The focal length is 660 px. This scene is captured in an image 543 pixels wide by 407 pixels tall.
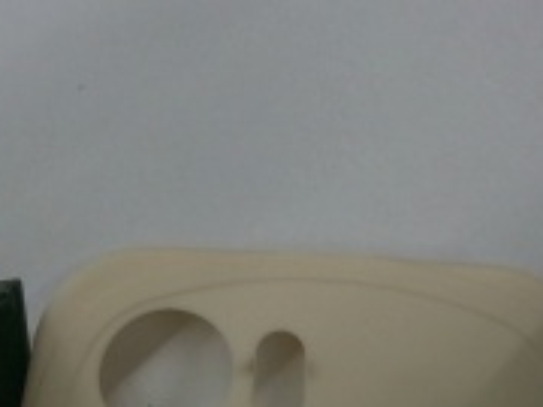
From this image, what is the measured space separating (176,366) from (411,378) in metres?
0.032

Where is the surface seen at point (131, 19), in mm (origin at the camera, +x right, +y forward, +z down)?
(-28, 133, -36)

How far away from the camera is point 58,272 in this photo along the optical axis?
0.110 m

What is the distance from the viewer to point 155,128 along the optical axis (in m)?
0.122

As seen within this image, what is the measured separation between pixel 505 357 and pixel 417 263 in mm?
17

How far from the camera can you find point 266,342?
3.42 inches

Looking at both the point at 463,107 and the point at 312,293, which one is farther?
the point at 463,107

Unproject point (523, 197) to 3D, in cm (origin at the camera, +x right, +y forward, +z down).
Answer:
(4.5, 11.8, -0.1)

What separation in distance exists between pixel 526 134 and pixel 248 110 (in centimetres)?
5.2

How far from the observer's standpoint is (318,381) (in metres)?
0.084

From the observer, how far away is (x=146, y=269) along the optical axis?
3.52 inches

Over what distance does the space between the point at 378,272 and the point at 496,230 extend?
36 millimetres

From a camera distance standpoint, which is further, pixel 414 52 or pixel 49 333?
pixel 414 52

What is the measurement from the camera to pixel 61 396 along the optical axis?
0.274 ft

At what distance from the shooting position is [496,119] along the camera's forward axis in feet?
0.411

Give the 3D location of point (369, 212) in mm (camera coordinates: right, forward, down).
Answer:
(17, 116, 2)

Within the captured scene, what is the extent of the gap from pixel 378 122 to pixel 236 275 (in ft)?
0.162

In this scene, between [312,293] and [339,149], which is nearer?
[312,293]

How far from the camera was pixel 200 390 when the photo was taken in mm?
88

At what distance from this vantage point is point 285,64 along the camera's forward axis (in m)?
0.129
